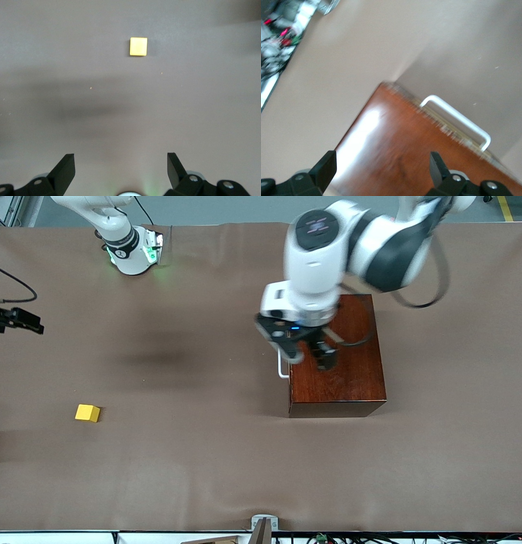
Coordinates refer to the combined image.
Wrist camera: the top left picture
What's the depth of the block near <139, 46> in this frame, in centimeters?
~48.0 cm.

Range to the spot at <144, 33>, in centimeters?
~49.6 cm.

Work out how far the spot at <35, 133> is from the camera's viewpoint. I need it in centimeters.
~59.0 cm.

Tell me the distance between the camera and the spot at <244, 82>. I need it in centimeters.
~53.7 cm.

